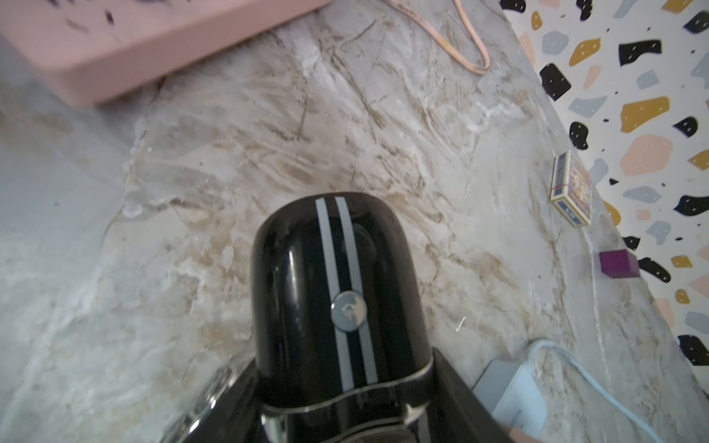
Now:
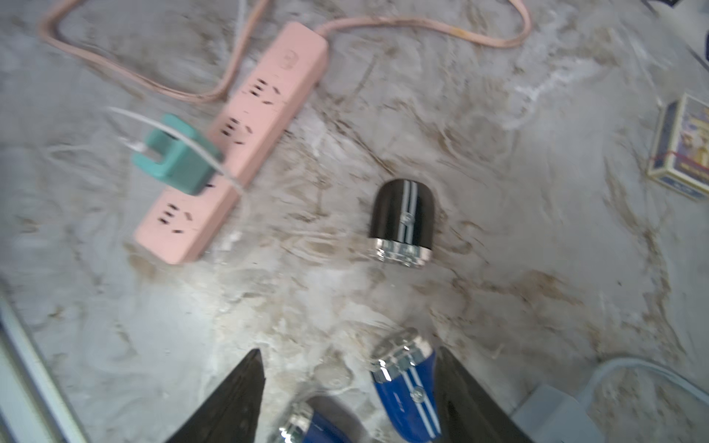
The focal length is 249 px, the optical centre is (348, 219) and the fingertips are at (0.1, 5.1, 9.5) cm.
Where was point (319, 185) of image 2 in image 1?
[304, 106]
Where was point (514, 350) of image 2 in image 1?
[473, 324]
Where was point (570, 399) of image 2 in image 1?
[523, 369]
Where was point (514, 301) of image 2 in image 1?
[473, 276]
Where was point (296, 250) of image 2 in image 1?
[264, 166]
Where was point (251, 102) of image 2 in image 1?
out of view
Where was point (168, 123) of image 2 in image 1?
out of view
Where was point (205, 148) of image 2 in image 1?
out of view
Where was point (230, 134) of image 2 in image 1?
out of view
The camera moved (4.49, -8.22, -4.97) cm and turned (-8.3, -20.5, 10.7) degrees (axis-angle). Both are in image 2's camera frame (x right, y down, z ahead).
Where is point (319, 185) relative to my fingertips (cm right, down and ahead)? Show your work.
Match in image 1: (304, 106)
Lens distortion: small
With the camera's turn undone = (304, 106) rotated by (8.3, 20.5, -10.7) degrees = (368, 64)
Disparity in y = 64 − 185 = -121 px
Pixels from centre = 64 − 219 = -155 px
Depth = (focal length × move down − pixels from centre × move ahead) ÷ disparity = (249 × (-8.22) − (-155) × (-4.97)) ÷ (-121) = (-2046.78 − 770.35) ÷ (-121) = -2817.13 ÷ (-121) = 23.3 cm
Right of the camera ≈ -2.8 cm
Down from the camera ≈ -3.0 cm
Offset = (right, down, depth) − fingertips = (-2.8, -3.0, 23.3) − (0.1, 5.1, 9.5) = (-2.9, -8.1, 13.8) cm
Between the fingers? no
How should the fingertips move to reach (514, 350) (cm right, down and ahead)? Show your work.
Match in image 1: (473, 324)
Lens distortion: small
With the camera's turn undone = (473, 324) rotated by (8.3, 20.5, -10.7) degrees = (626, 269)
Disparity in x = 626 − 514 = 112 px
Pixels from centre = 626 − 348 = 278 px
Depth = (focal length × move right − pixels from centre × move ahead) ÷ disparity = (249 × 4.49 − 278 × (-4.97)) ÷ 112 = (1118.01 − (-1381.66)) ÷ 112 = 2499.67 ÷ 112 = 22.3 cm
Right of the camera ≈ 14.9 cm
Down from the camera ≈ 11.0 cm
Offset = (right, down, depth) − fingertips = (14.9, 11.0, 22.3) − (0.1, 5.1, 9.5) = (14.8, 5.9, 12.8) cm
Between the fingers? no
